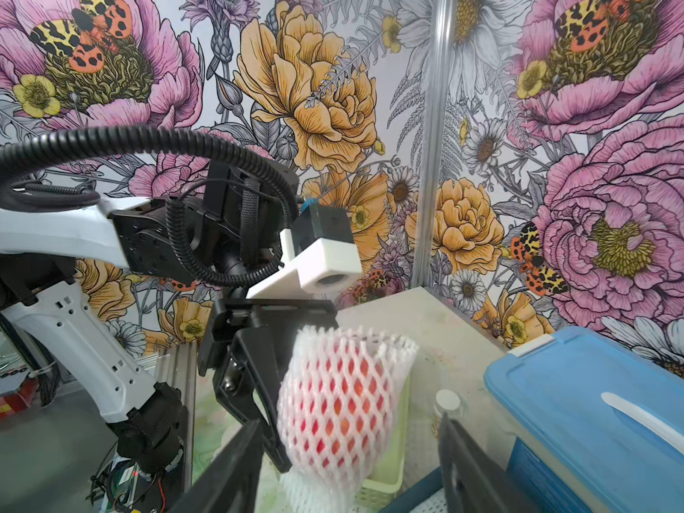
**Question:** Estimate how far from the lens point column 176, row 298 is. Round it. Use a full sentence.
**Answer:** The camera is separated from point column 176, row 298 by 0.71 m.

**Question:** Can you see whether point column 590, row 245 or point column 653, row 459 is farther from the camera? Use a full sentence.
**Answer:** When point column 590, row 245 and point column 653, row 459 are compared by camera distance, the farther is point column 590, row 245.

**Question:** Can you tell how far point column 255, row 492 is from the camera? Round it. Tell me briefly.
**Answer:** The scene depth at point column 255, row 492 is 0.08 m.

